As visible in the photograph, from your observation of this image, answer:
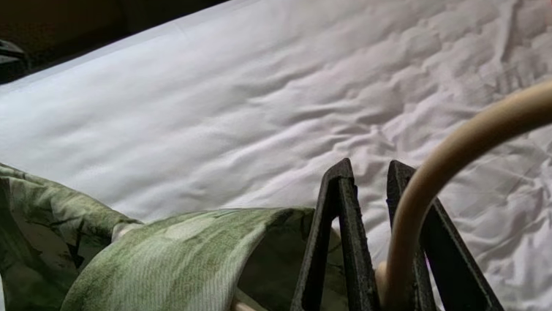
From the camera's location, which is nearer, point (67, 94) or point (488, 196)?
point (488, 196)

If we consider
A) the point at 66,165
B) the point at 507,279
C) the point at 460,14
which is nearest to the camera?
the point at 507,279

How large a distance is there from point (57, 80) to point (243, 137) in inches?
11.19

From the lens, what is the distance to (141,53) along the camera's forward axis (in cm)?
74.7

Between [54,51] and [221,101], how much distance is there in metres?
1.104

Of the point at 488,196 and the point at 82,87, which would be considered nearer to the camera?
the point at 488,196

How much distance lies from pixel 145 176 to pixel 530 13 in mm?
692

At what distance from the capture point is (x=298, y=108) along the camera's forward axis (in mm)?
686

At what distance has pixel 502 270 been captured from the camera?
540 mm

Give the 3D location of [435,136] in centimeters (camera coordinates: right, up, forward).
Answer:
(23.1, 2.8, 66.0)

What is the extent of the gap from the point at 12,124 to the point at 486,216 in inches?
25.20

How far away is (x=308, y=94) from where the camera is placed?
2.295 feet

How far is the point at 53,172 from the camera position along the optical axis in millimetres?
637

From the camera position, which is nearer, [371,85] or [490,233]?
[490,233]

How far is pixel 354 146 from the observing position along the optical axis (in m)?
0.649

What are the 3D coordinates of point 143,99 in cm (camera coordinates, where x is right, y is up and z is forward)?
(-18.2, 7.7, 69.7)

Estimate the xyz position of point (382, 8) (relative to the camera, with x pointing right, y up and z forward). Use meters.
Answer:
(0.182, 0.248, 0.799)

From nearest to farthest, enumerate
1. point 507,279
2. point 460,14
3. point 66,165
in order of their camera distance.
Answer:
point 507,279, point 66,165, point 460,14

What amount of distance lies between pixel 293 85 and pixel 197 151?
6.92 inches

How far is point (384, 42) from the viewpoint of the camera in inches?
29.78

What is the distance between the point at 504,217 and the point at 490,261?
0.066m

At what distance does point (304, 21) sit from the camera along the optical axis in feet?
2.575

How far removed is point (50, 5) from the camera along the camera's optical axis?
1485 mm
